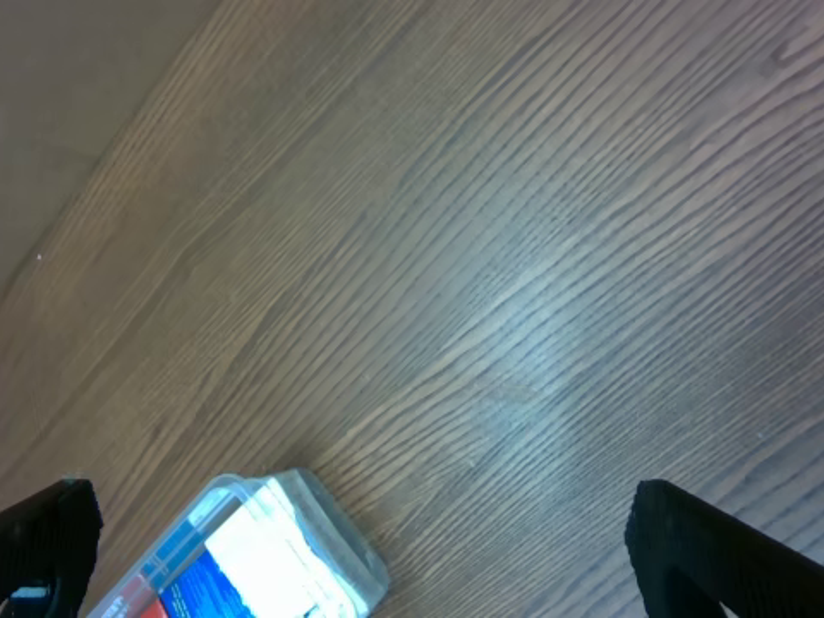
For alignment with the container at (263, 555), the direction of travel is left.
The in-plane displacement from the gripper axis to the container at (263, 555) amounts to 0.07 meters to the left and 0.25 meters down.
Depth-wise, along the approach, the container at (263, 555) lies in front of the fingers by 0.21 meters.
